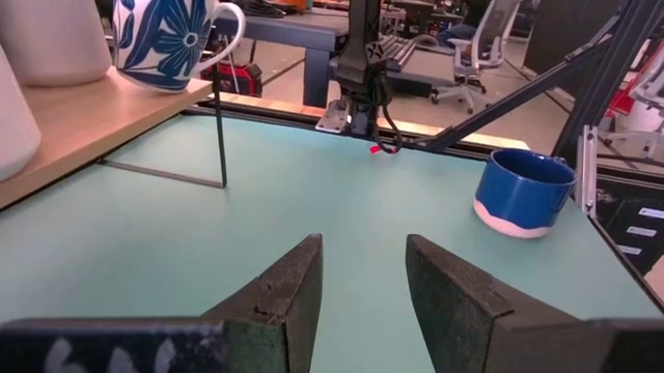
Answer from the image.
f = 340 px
<question>Given the gripper's current pointing direction, how far ahead of the fingertips is the mug at (x=529, y=191)?</question>
<answer>about 28.7 centimeters</answer>
<question>Should the end effector go left or right so it's aligned with the mug at (x=529, y=191)?</question>
<answer>right</answer>
